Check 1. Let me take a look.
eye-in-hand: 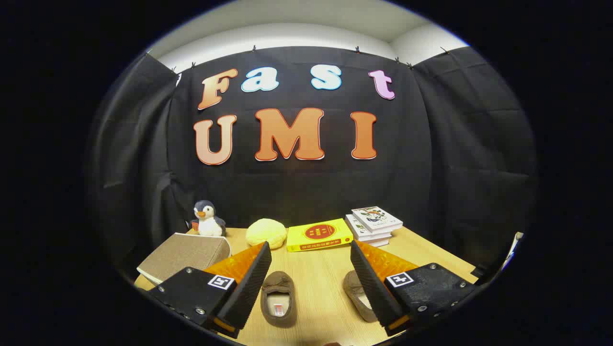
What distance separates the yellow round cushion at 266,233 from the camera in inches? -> 22.0
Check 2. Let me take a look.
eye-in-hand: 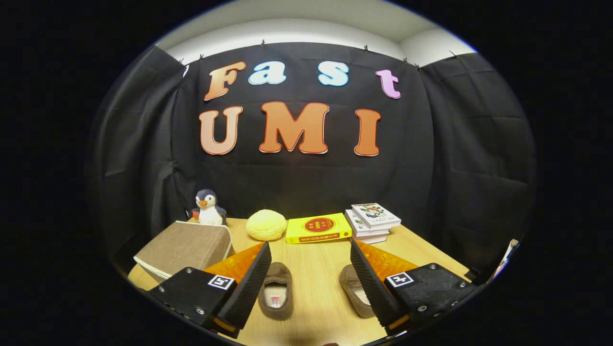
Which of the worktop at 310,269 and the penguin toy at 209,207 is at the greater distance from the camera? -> penguin toy
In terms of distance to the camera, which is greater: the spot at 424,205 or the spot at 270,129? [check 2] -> spot at 424,205
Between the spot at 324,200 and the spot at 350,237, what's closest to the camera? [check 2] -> spot at 350,237
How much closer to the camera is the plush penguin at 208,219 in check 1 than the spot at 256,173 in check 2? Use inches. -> 10.9
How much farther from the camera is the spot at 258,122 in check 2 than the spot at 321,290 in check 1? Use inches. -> 17.5
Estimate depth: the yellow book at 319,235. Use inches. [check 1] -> 24.3
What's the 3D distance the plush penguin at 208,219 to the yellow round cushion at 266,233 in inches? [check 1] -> 11.2
